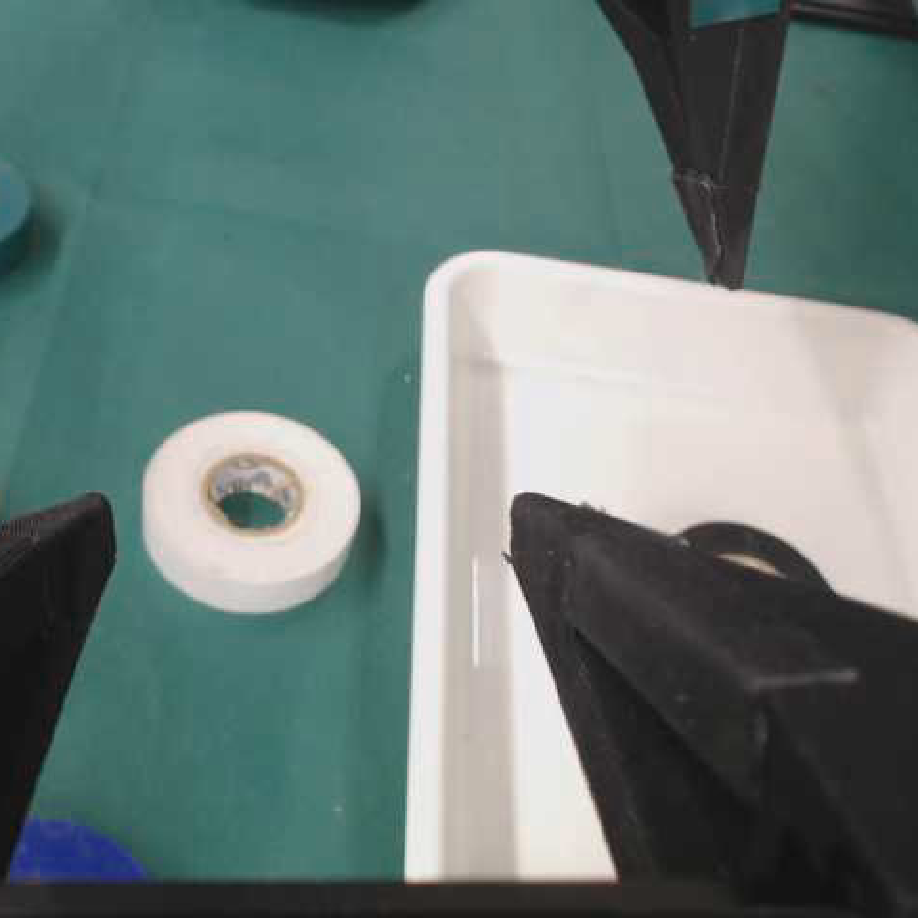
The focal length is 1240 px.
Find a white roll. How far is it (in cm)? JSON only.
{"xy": [234, 568], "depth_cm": 41.5}
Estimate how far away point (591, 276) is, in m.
0.502
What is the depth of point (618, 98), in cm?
66.7
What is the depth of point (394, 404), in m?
0.497
